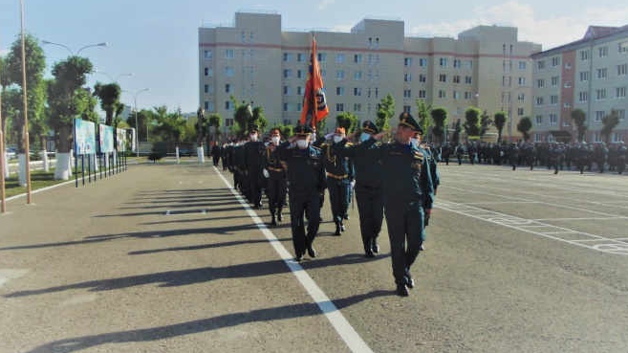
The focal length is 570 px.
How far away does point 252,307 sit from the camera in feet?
19.4

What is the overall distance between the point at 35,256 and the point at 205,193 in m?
11.6

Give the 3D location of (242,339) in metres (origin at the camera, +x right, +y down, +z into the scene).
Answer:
(-0.63, 1.42, 4.97)

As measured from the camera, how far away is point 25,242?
10.2m

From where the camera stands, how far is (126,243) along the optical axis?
1011cm

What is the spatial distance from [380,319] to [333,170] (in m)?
5.29

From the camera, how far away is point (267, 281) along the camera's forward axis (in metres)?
7.08

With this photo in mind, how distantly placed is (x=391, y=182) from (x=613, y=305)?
107 inches

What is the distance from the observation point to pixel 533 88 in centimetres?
7856

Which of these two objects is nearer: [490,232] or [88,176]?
[490,232]

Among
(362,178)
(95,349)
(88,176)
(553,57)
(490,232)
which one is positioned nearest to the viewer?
(95,349)

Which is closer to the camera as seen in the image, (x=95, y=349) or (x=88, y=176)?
(x=95, y=349)

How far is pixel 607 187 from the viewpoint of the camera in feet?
77.5

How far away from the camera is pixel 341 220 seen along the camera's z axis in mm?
11035

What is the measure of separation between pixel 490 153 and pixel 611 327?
167ft

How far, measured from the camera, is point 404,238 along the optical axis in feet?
21.5

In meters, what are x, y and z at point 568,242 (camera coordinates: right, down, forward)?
(4.52, 1.17, 10.08)

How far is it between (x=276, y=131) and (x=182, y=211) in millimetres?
3879

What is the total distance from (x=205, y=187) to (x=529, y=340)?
63.4 feet

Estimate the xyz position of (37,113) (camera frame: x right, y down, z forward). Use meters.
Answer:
(-12.86, -2.93, 26.77)

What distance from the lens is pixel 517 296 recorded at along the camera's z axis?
6.43 meters

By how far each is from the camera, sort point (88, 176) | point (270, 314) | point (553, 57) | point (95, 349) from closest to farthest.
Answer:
point (95, 349) < point (270, 314) < point (88, 176) < point (553, 57)

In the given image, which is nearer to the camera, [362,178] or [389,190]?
[389,190]
